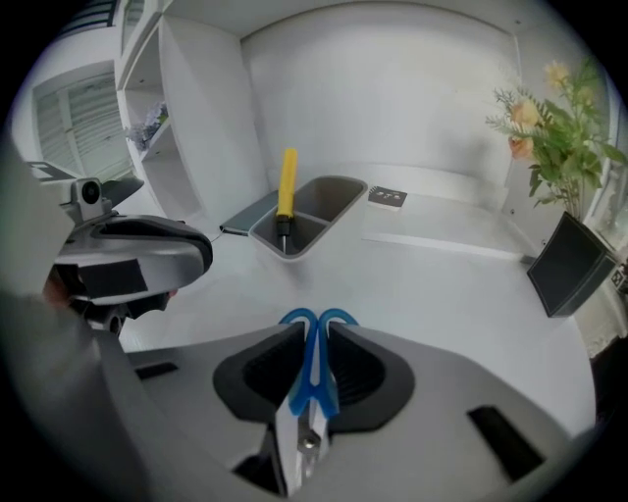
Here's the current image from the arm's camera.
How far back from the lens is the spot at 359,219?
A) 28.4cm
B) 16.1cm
B
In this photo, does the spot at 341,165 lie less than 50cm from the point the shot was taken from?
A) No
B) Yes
B
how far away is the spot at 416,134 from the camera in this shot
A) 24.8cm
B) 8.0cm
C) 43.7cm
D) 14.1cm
A
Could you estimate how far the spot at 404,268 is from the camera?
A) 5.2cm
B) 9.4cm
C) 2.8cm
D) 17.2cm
D
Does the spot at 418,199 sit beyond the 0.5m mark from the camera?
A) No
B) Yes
A
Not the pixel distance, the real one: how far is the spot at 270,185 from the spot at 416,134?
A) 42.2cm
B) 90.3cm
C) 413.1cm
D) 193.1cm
A
